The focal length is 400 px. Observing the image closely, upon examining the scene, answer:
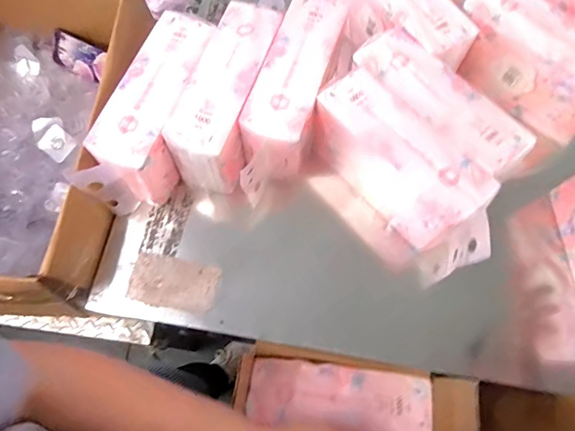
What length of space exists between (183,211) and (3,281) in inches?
9.85

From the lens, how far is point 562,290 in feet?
2.019

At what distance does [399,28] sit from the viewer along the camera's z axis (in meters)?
0.597

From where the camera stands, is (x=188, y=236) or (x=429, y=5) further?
(x=188, y=236)

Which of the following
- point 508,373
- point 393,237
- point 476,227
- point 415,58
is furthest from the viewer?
point 508,373

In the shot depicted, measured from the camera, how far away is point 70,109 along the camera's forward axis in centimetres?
79.1

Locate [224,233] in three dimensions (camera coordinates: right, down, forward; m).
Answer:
(-0.119, 0.034, 0.759)

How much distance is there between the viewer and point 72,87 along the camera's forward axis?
2.706ft

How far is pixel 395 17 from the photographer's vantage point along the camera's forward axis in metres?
0.601

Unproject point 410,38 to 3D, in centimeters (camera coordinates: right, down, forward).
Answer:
(18.1, -25.9, 59.4)

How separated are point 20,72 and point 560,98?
3.200 feet

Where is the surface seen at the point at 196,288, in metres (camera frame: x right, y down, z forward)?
(-0.133, 0.106, 0.585)

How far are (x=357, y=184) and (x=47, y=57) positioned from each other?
0.705 meters

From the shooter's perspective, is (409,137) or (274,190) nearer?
(409,137)

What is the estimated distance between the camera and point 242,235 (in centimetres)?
76.8

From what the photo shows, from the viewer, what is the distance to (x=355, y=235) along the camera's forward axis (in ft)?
2.317

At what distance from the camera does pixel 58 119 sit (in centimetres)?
75.8

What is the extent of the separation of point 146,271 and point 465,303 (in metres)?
0.623

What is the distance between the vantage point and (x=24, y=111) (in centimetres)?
76.5

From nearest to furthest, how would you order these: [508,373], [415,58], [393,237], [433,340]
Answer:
[415,58]
[393,237]
[508,373]
[433,340]

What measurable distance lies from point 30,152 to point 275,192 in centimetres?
47.5

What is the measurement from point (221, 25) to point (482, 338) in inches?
28.15

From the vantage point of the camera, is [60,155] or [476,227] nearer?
[476,227]
